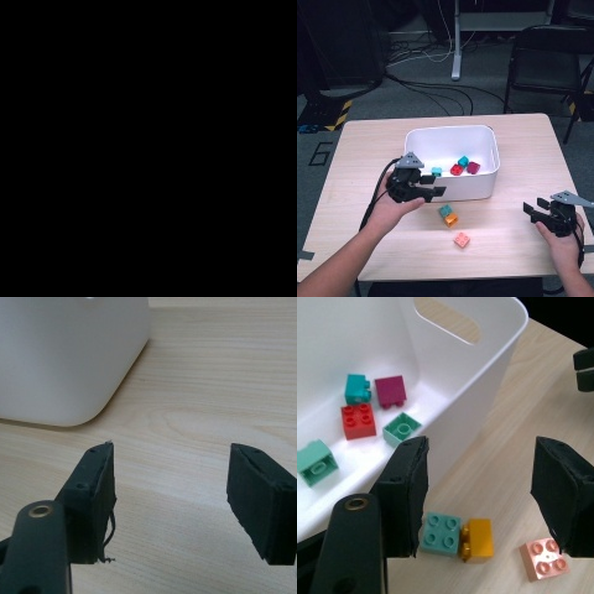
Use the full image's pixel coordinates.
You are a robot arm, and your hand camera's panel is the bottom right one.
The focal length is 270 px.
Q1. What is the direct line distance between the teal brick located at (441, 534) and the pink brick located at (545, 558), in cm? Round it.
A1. About 9 centimetres.

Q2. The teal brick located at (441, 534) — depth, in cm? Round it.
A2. About 23 centimetres.

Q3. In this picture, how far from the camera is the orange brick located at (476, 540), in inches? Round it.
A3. About 9 inches.

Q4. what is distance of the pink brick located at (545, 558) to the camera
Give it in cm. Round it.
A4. About 23 centimetres.

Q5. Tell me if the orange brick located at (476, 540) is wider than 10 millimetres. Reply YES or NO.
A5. YES.

